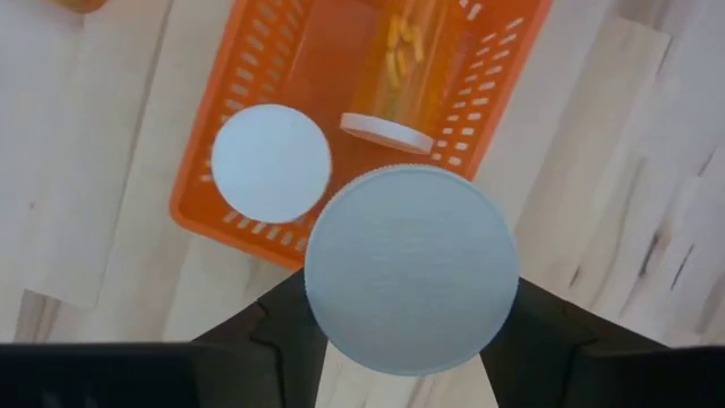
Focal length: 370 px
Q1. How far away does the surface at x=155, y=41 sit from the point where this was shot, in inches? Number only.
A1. 7.8

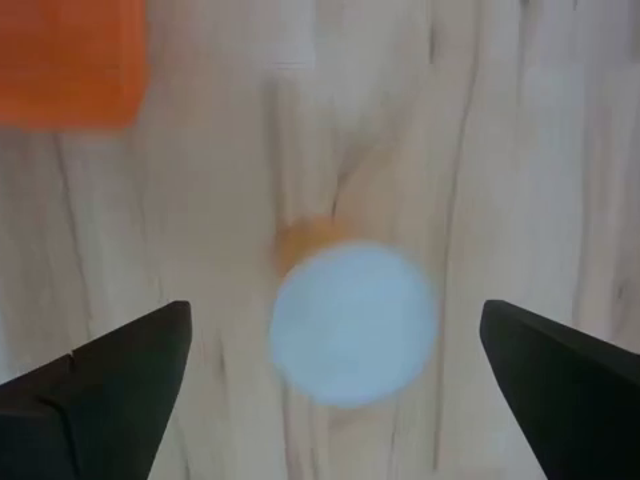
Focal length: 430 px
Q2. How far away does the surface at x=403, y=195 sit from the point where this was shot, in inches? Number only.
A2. 7.0

